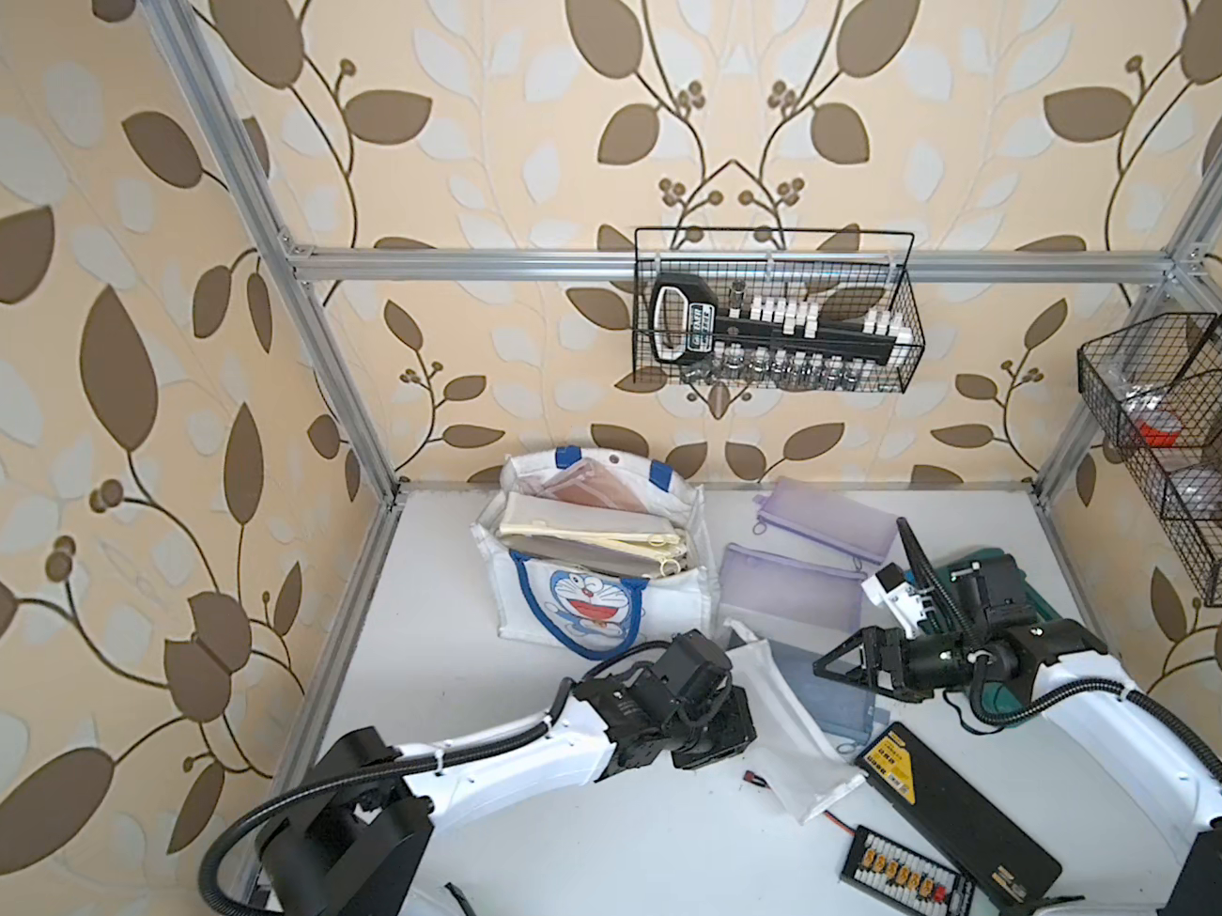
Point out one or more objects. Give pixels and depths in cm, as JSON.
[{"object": "black charger board", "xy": [937, 893], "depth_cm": 79.4}]
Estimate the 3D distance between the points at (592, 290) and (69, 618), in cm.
70.9
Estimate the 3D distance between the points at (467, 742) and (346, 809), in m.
0.093
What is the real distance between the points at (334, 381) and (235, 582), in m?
0.366
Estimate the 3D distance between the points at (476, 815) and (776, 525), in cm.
78.8
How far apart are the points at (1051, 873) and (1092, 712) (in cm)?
37.9
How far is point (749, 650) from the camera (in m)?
0.897
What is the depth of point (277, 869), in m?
0.455
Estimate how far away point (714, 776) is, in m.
0.908
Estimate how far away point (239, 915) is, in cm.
44.4
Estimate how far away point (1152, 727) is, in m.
0.510
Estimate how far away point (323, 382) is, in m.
1.069
